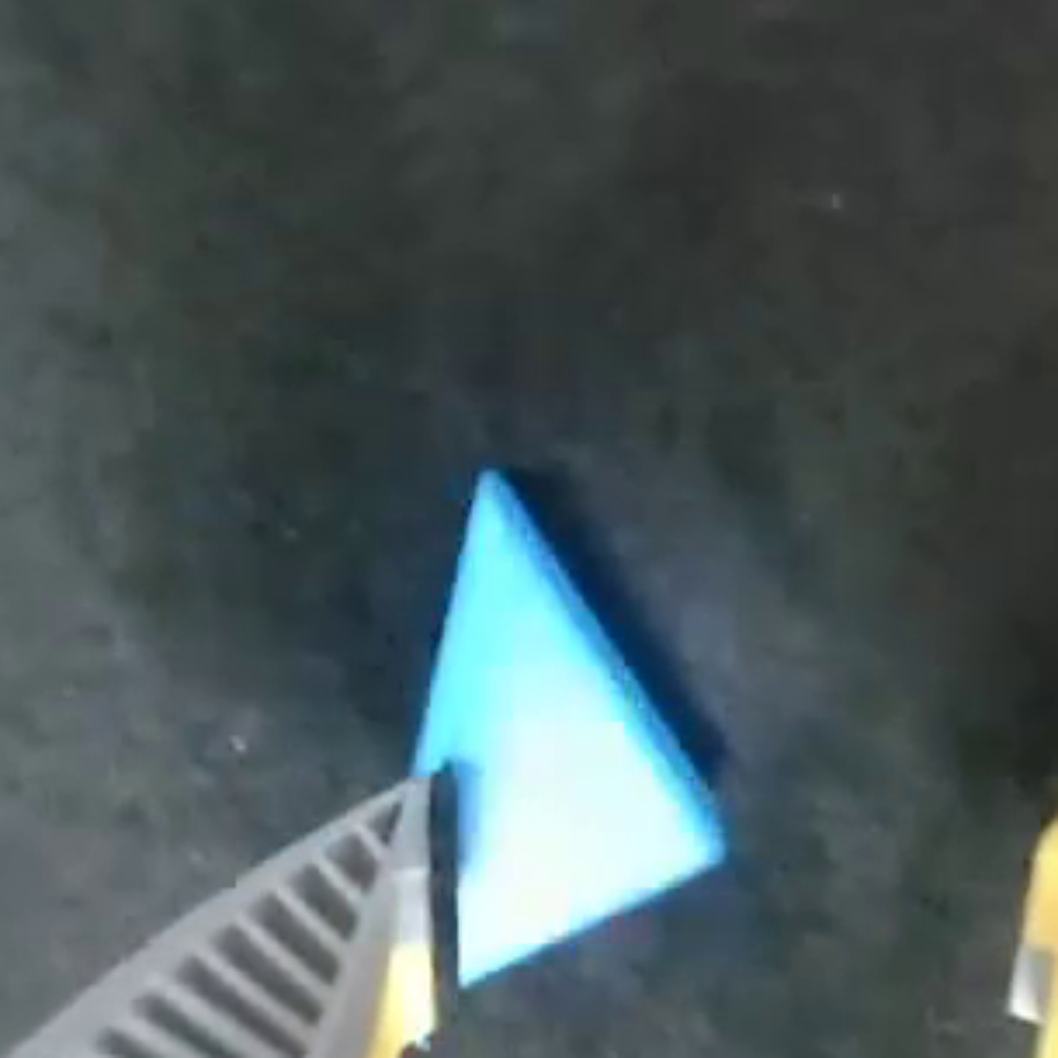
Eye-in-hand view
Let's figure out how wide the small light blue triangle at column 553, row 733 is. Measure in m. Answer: 0.019 m
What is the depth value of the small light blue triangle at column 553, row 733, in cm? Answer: 12.0 cm
